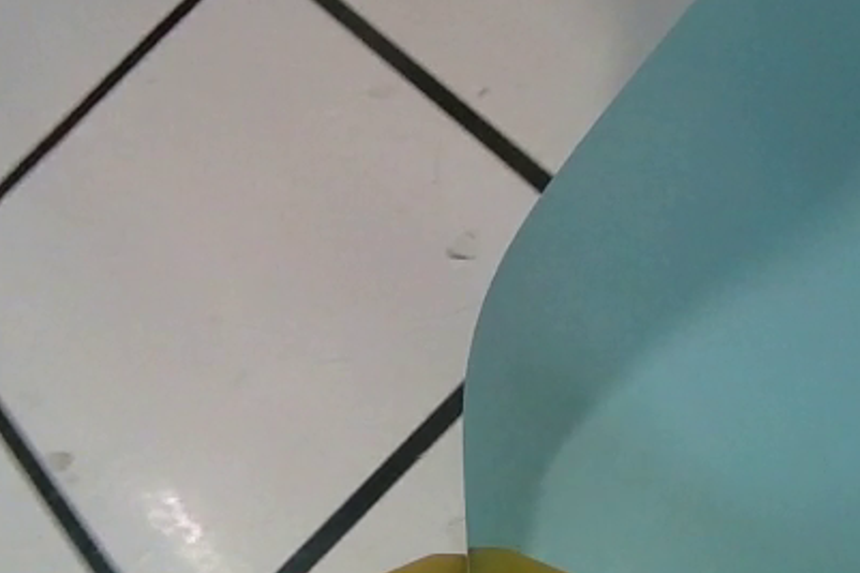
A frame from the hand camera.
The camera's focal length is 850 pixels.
Where should a robot be, right or left of the white tiles located at 151,258, to pull it away from the side edge of the picture it's nearest?
Right.
Trimming one side off the image so that the white tiles located at 151,258 stays in, which side goes, the left or right?
Right.
